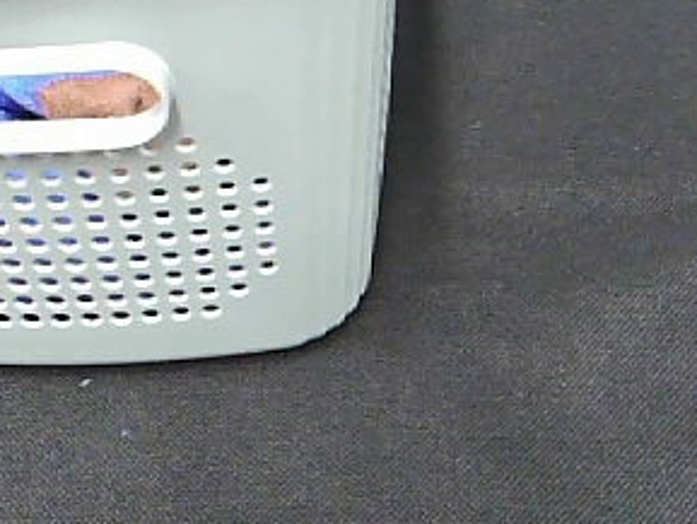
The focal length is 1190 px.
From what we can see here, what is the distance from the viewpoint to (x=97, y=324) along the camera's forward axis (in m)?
0.41

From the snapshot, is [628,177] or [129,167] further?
[628,177]

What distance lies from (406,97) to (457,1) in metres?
0.07

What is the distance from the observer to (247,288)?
1.306 ft

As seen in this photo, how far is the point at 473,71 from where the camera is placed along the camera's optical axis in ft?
1.73

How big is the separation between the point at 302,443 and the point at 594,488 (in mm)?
98

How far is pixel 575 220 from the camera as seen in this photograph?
471mm

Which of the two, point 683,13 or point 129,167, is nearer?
point 129,167

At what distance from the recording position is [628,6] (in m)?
0.55

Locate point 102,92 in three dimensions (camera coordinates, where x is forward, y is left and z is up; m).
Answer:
(0.363, 0.076, 0.052)

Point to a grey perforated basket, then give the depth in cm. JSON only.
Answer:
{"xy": [78, 194], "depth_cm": 35.1}

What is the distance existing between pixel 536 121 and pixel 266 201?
0.585ft

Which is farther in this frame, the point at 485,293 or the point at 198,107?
the point at 485,293

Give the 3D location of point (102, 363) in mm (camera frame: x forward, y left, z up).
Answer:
(431, 90, -37)

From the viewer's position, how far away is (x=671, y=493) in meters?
0.40

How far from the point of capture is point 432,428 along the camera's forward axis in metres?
0.41

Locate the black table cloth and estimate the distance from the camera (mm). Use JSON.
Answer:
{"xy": [630, 216], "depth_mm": 472}

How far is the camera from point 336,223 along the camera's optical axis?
0.39 metres

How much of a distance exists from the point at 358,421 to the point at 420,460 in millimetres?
26
